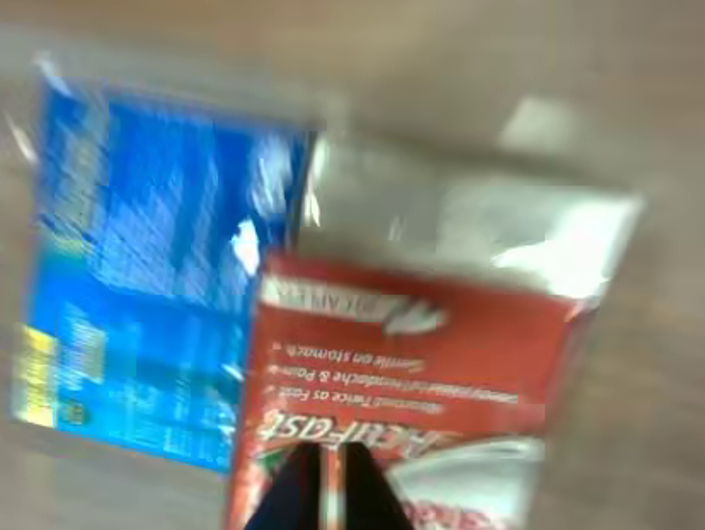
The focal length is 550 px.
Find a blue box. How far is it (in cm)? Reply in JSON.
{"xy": [169, 188], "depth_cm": 15.7}
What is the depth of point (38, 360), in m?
0.172
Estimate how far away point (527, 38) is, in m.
0.169
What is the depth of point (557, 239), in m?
0.136
